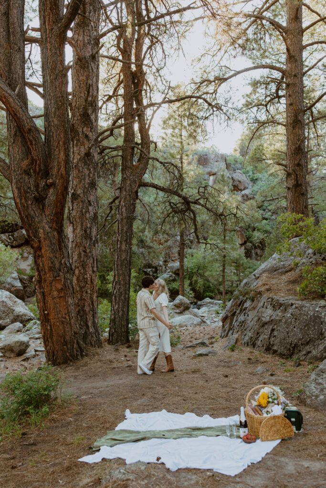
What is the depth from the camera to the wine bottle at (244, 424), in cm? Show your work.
Edges: (242, 406), (242, 437)
Real size across the view ≈ 28.6 cm
Size in the image = 437 − 406 = 31 px
Focal length ≈ 400 px
Depth = focal length × real size ÷ size in the image = 400 × 28.6 ÷ 31 = 369.0 cm
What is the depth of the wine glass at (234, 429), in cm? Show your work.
Edges: (233, 420), (234, 438)
Real size across the view ≈ 15.7 cm
Size in the image = √((234 − 233)² + (438 − 420)²) = 18 px
Depth = focal length × real size ÷ size in the image = 400 × 15.7 ÷ 18 = 348.9 cm
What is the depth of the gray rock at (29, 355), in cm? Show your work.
Edges: (21, 359), (35, 354)
Real size across the view ≈ 34.1 cm
Size in the image = √((35 − 21)² + (359 − 354)²) = 15 px
Depth = focal length × real size ÷ size in the image = 400 × 34.1 ÷ 15 = 909.3 cm
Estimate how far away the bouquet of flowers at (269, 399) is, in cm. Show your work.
Edges: (255, 414), (280, 390)
Real size across the view ≈ 31.8 cm
Size in the image = √((280 − 255)² + (414 − 390)²) = 35 px
Depth = focal length × real size ÷ size in the image = 400 × 31.8 ÷ 35 = 363.4 cm
